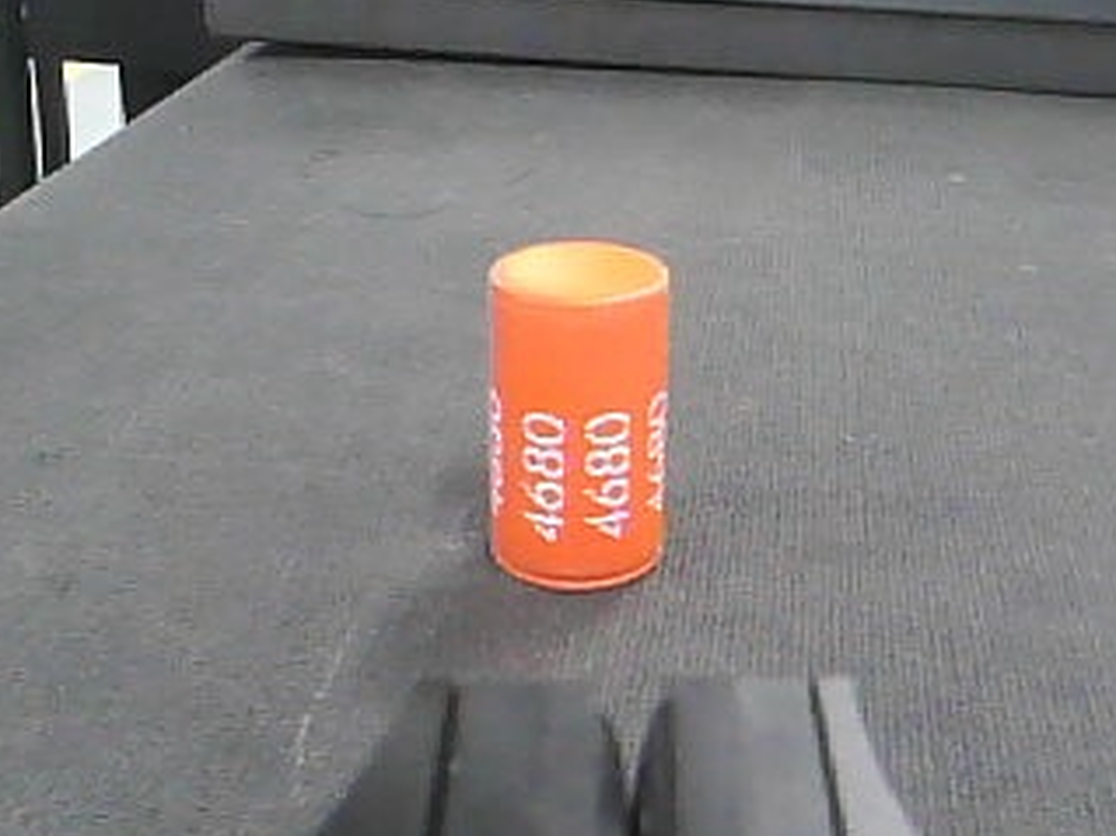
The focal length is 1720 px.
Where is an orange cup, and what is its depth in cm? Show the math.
Position in the image: (582, 309)
Endpoints: (578, 243), (578, 589)
Size in the image = 589 - 243 = 346 px
Actual size: about 8.7 cm
Distance = focal length * actual size / size in the image = 1720 * 8.7 / 346 = 43.2 cm
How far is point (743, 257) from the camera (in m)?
0.667
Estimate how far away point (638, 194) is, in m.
0.739
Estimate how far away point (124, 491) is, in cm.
47.8
